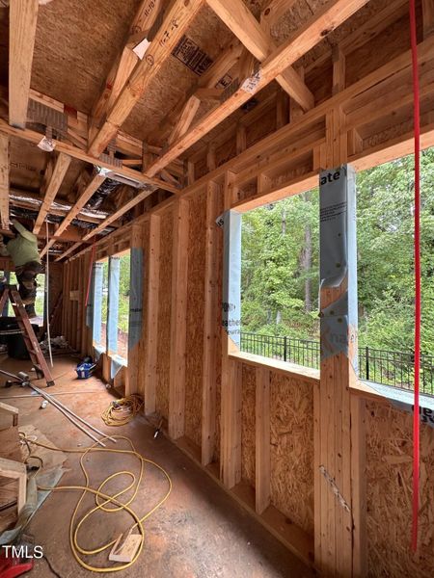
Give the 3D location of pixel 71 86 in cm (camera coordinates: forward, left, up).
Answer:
(184, 114, 160)

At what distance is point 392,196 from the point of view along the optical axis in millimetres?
8773

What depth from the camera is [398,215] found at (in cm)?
866

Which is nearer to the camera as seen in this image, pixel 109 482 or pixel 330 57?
pixel 330 57

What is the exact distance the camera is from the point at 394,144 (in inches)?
48.5

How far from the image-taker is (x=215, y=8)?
1.01 m

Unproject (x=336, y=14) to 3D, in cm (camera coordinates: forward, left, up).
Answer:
(99, -50, 116)

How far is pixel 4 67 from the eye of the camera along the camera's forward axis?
167 cm

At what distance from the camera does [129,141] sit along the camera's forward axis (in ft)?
7.75

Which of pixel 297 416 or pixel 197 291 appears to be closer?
pixel 297 416

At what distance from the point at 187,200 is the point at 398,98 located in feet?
6.59

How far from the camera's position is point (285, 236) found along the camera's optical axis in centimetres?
1154

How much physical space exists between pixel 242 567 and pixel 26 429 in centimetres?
287

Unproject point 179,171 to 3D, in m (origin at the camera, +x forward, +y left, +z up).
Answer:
(2.79, 0.44, 1.40)

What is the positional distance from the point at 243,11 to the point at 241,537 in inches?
122

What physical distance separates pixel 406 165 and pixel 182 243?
33.5 ft

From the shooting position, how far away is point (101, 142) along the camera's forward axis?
1.92 m

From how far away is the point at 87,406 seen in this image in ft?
11.6

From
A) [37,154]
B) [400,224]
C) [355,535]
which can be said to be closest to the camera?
[355,535]

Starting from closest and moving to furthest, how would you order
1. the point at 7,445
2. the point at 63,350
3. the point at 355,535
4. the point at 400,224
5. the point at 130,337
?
the point at 355,535 < the point at 7,445 < the point at 130,337 < the point at 63,350 < the point at 400,224

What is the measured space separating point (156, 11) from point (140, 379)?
381cm

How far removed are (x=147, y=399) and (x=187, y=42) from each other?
3618mm

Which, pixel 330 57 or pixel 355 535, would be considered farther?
pixel 330 57
